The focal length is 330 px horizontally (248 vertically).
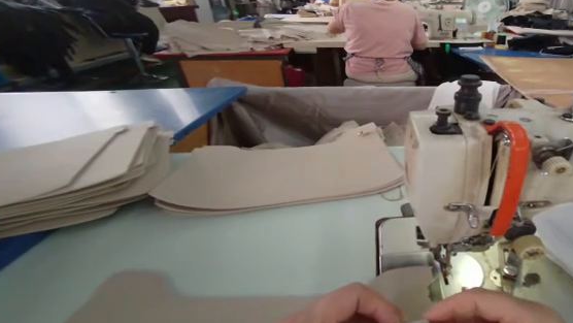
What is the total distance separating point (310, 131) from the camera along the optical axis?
43.82 inches

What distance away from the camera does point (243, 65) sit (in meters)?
1.70

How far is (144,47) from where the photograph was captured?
3875mm

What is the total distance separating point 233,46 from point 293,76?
1.114 ft

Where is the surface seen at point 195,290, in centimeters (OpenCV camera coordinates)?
(-6.5, 14.1, 36.8)

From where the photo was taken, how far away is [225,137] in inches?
46.01

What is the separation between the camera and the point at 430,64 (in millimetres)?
1884

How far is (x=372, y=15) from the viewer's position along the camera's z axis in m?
1.35

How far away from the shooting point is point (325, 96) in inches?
40.81

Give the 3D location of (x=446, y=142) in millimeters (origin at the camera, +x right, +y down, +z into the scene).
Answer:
(91, -12, 185)

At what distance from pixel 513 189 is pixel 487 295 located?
0.12 m

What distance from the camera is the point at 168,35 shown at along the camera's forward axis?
1.77 metres

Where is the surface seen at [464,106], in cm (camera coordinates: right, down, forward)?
(11.6, -4.7, 20.3)

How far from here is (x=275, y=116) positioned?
1131 millimetres
